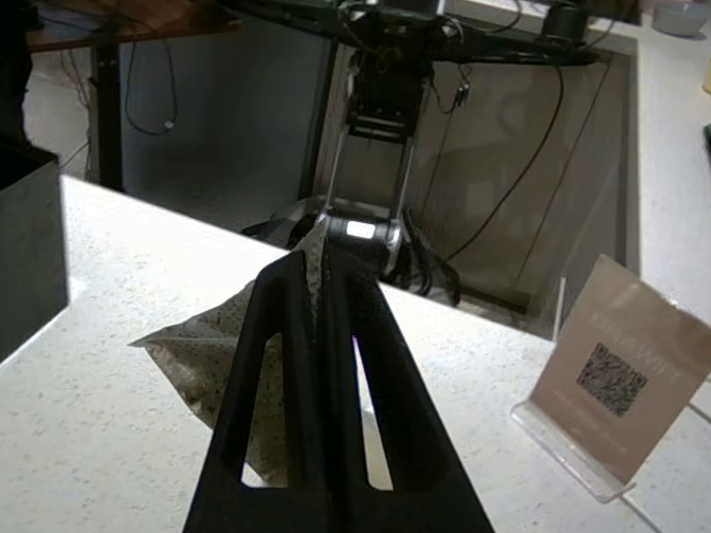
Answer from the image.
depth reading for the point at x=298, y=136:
1.58 metres.
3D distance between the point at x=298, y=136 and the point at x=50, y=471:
1.21 metres.
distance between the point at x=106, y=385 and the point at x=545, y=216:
1.28 metres.
